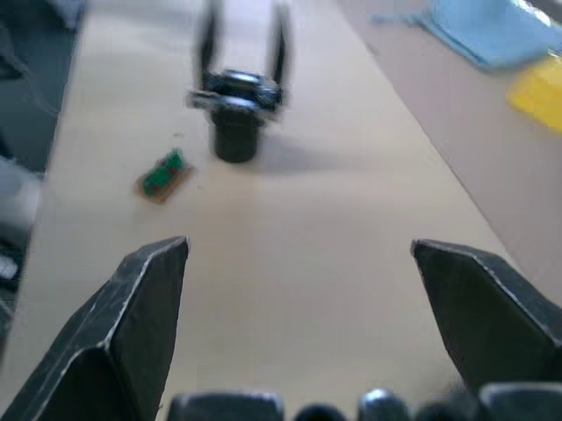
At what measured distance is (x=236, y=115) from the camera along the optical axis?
285mm

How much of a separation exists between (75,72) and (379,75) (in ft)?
1.158

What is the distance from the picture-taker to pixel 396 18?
55.7 centimetres

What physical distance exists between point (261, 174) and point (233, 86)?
0.075m

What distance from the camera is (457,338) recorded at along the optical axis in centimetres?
8.0

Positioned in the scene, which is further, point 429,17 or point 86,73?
point 429,17

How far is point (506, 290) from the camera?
6.6cm

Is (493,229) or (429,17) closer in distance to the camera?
(493,229)

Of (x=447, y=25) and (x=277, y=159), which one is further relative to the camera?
(x=447, y=25)

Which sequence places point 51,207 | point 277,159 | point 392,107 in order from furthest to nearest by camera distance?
1. point 392,107
2. point 277,159
3. point 51,207

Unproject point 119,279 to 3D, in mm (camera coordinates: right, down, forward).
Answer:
(-33, 15, 70)

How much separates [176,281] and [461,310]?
0.230 ft

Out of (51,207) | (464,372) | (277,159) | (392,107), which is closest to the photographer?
(464,372)

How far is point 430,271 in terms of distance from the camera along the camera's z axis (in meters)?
0.094

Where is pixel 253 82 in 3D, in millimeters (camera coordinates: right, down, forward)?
(-23, -102, 278)

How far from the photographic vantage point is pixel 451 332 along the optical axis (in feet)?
0.270

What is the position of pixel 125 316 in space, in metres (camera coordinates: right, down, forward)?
(-0.028, 0.019, 0.061)

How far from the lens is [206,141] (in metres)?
0.311

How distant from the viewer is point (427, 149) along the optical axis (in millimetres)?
347

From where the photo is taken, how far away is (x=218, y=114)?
28.5 cm

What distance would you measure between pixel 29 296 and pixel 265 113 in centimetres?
21.0
